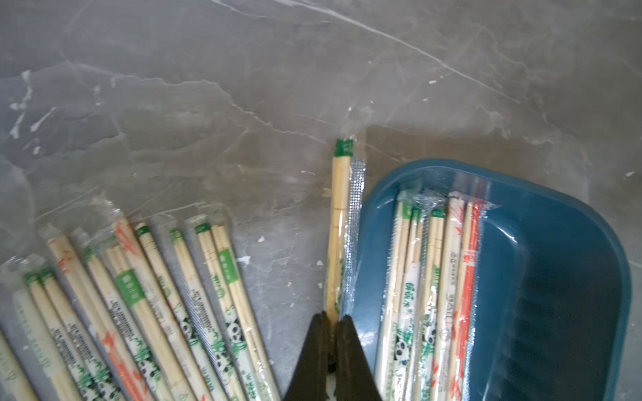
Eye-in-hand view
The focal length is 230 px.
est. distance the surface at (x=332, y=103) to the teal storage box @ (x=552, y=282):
8.5 inches
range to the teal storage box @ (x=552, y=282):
6.6 inches
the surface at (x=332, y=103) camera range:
8.2 inches
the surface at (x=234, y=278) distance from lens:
7.8 inches
